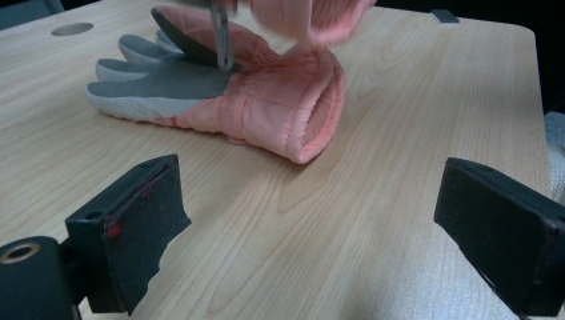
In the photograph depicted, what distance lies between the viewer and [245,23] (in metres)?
0.371

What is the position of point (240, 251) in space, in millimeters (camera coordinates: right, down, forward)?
(-20, 44, 141)

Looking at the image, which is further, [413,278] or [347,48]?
[347,48]

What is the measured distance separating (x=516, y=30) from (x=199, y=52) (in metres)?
0.363

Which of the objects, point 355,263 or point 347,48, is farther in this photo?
point 347,48

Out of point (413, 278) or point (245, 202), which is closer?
point (413, 278)

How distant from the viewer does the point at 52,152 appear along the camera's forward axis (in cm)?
19.8

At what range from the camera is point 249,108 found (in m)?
0.176

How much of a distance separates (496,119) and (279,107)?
166mm

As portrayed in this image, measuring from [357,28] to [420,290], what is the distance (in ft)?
1.028

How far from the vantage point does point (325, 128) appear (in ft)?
0.614

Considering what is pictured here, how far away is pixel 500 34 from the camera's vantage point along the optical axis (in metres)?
0.328

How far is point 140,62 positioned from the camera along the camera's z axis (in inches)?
9.73

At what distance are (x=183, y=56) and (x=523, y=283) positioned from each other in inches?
9.80

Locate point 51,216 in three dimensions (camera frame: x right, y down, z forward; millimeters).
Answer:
(-128, 31, 158)

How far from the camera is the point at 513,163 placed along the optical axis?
0.180 m

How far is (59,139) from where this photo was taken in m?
0.208
